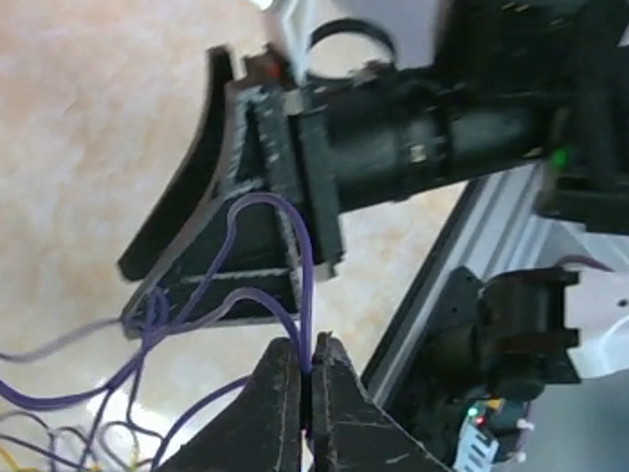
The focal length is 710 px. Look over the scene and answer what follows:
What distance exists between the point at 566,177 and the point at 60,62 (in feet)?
1.253

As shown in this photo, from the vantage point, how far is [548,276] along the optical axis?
1.655 feet

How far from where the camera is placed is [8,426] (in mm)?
416

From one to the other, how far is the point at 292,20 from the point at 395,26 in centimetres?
51.5

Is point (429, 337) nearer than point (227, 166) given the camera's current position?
No

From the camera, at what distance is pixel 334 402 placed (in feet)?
0.340

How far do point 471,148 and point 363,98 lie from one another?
0.169ft

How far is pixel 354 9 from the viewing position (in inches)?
30.72

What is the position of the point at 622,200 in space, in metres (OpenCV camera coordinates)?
(0.129, -0.015, 0.295)

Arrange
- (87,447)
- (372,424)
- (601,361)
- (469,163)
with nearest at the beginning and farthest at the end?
(372,424) < (469,163) < (87,447) < (601,361)

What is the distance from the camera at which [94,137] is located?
514 mm

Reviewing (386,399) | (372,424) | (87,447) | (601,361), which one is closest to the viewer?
(372,424)

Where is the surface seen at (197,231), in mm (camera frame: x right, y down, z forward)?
(-47, -2, 285)

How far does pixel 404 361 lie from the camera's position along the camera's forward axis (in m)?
0.592

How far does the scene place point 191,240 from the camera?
287 millimetres

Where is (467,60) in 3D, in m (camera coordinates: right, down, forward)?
(0.059, -0.068, 0.275)

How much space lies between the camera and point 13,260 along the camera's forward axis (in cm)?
45.2

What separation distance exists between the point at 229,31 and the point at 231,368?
29.7cm

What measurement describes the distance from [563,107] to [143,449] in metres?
0.331

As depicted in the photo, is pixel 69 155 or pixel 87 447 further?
pixel 69 155

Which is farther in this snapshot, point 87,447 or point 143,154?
point 143,154

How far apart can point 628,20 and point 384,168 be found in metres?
0.107

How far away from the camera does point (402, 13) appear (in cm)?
75.2
